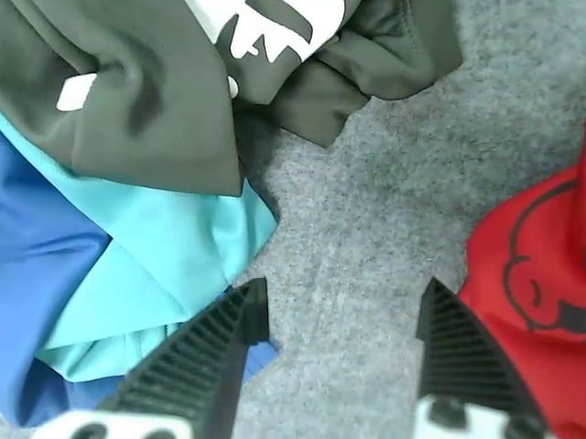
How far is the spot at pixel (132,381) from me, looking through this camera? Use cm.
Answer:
8.7
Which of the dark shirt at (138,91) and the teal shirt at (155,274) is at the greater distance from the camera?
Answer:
teal shirt
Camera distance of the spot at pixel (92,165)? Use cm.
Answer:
13.9
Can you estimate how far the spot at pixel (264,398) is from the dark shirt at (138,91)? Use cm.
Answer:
15.5
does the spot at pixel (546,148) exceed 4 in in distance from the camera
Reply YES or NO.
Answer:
YES
